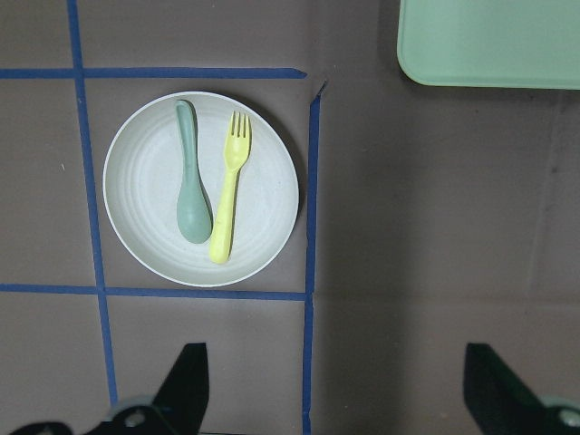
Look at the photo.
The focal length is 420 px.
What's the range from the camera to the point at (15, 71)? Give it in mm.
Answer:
432 millimeters
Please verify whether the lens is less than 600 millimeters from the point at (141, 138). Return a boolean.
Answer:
true
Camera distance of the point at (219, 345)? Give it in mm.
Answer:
496 millimeters
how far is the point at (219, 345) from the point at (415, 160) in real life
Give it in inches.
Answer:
12.1 inches
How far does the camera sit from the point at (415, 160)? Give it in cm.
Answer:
43.5 centimeters
